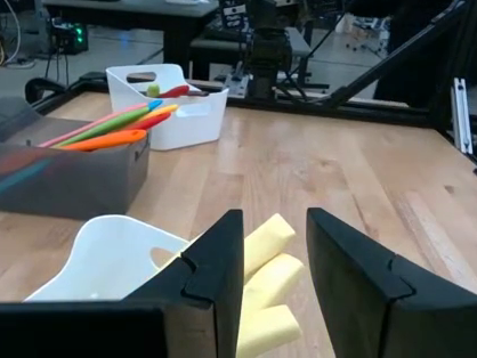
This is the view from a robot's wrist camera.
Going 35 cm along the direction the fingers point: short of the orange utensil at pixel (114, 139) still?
no
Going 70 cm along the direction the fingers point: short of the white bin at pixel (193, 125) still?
no
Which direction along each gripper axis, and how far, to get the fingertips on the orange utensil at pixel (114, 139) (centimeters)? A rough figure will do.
The fingertips will meet the orange utensil at pixel (114, 139) after a gripper-frame move of 13 cm left, 5 cm down and 26 cm forward.
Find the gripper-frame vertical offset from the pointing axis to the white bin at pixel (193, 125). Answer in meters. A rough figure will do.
The up/down offset of the white bin at pixel (193, 125) from the tool axis, in gripper coordinates, is 0.09 m down.
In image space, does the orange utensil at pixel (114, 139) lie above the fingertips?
Yes.
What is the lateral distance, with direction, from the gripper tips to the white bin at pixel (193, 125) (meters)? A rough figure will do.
For the white bin at pixel (193, 125): 0.08 m left.
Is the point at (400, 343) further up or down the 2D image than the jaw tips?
In the 2D image, the point at (400, 343) appears further down.
